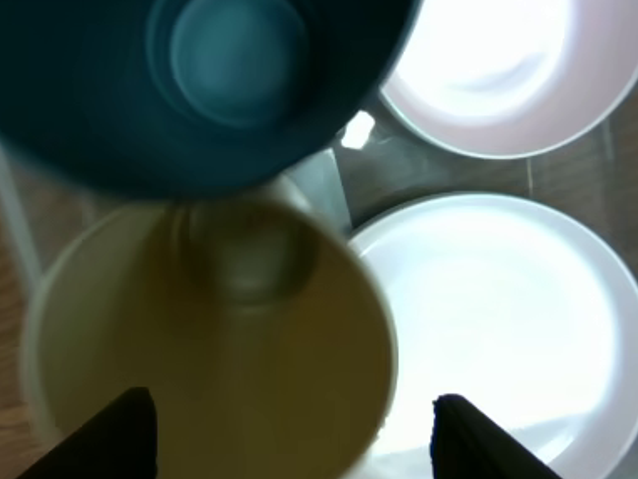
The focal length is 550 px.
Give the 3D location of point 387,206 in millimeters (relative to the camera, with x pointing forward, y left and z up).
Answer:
(300, -37, 18)

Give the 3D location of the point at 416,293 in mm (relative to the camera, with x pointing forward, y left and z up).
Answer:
(290, -51, -28)

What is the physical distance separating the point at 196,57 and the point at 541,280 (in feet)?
0.670

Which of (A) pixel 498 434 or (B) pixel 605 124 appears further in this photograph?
(B) pixel 605 124

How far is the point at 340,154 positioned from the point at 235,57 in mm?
77

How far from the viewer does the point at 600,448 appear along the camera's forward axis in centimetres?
29.9

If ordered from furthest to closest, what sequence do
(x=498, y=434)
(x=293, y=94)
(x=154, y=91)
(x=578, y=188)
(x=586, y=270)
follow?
(x=578, y=188), (x=586, y=270), (x=293, y=94), (x=154, y=91), (x=498, y=434)

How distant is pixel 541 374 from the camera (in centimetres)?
30.3

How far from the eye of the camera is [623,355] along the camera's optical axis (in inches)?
11.36

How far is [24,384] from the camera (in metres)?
0.318

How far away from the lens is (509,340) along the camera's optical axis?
30.0 centimetres

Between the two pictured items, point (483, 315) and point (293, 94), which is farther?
point (483, 315)

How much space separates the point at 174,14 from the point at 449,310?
0.201 m

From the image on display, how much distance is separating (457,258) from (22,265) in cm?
24.1

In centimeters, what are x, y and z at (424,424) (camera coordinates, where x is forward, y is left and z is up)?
(31.1, -5.9, -10.4)

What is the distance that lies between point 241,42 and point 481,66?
11.3 centimetres

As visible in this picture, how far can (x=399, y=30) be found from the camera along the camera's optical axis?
3.38 inches

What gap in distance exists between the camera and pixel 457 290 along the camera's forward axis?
291 millimetres

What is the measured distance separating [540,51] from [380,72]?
19.8cm

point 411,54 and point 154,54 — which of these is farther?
point 411,54

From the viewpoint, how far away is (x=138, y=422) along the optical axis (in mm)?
85

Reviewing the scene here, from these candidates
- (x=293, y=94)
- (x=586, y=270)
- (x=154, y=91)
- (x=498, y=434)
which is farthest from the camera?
(x=586, y=270)

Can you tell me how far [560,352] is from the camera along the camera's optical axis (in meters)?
0.298
